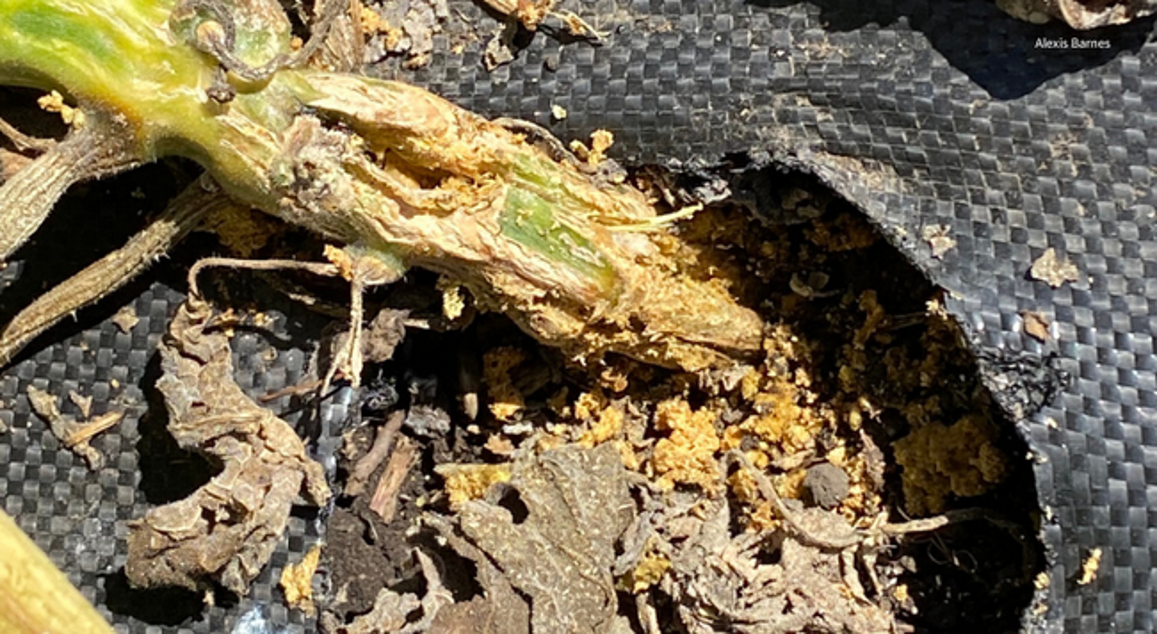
Q: How far from the camera would you say the wood chip at 72,428 is? Round it. Use a full sentence.
A: The distance from the camera to the wood chip at 72,428 is 27 centimetres.
Q: depth of the plant debris at 242,481
Round it. Use a full sentence.
A: The distance from the camera to the plant debris at 242,481 is 25 centimetres.
Q: What distance is the point at 693,444 from the camera at? Round it. Use a full sentence.
A: The image puts the point at 693,444 at a depth of 26 centimetres.
Q: Find the depth of the point at 456,449. Round it. Use a full sentence.
A: The image puts the point at 456,449 at a depth of 27 centimetres.
Q: Tell me how far into the scene the point at 497,98 sits, measured from the camera. Round it. Use a full sentence.
A: Measured from the camera, the point at 497,98 is 26 centimetres away.
Q: the depth at the point at 550,259? Round it. Use a full sentence.
A: The distance between the lens and the point at 550,259 is 24 centimetres.
